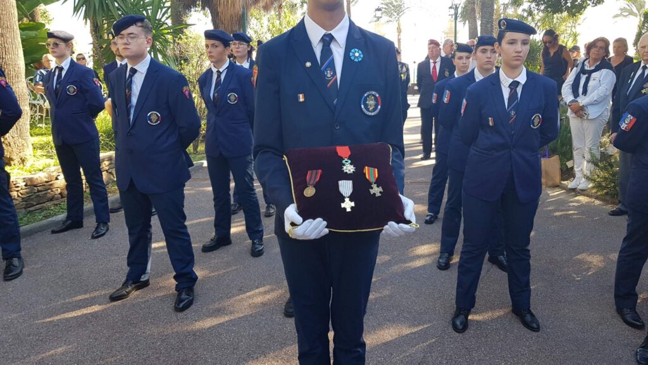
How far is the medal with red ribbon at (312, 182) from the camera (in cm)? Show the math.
Endpoints: (315, 169), (307, 197)
Actual size ≈ 11.4 cm
Size in pixels = √((315 - 307)² + (197 - 169)²) = 29 px
Focal length ≈ 450 px
Distance = focal length × actual size / size in pixels = 450 × 11.4 / 29 = 176.9 cm
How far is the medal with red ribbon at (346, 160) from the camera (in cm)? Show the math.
Endpoints: (341, 146), (350, 174)
Actual size ≈ 11.6 cm
Size in pixels = √((350 - 341)² + (174 - 146)²) = 29 px
Distance = focal length × actual size / size in pixels = 450 × 11.6 / 29 = 180.0 cm
